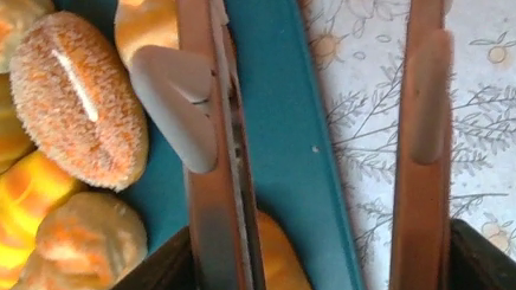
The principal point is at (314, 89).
Q: Quick one: the bread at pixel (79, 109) relative to the gripper fingertips, in cm, axes x forward, y left, z up?
A: (15.0, 12.7, 2.1)
